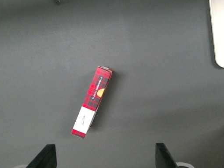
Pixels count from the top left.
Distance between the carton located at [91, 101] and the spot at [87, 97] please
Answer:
0.019 m.
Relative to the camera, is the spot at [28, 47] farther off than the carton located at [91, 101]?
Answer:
Yep.
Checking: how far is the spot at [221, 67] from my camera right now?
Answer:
0.526 m.
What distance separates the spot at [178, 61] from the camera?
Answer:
0.532 m.
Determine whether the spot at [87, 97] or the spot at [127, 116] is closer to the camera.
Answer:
The spot at [87, 97].
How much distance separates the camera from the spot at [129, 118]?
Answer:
0.565 m.
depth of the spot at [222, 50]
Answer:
0.520 m.
